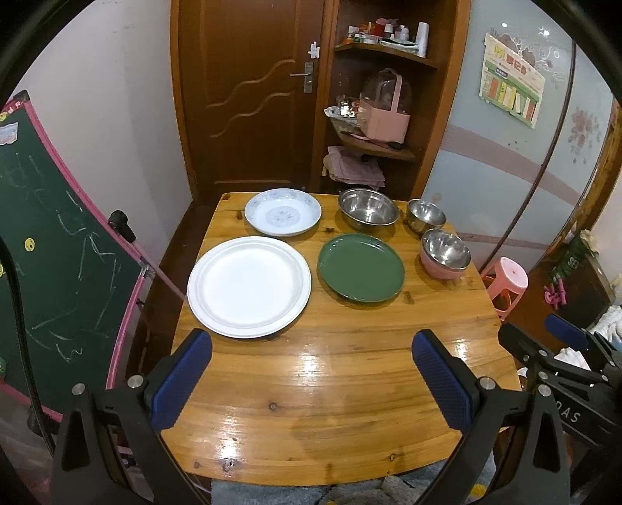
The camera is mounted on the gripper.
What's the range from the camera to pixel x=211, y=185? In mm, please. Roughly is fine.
1546 mm

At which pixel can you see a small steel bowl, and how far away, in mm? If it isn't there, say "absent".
x=426, y=215, 571 mm

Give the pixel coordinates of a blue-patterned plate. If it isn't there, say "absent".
x=283, y=212

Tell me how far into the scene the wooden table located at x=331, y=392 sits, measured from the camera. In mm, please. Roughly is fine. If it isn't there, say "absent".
317 mm

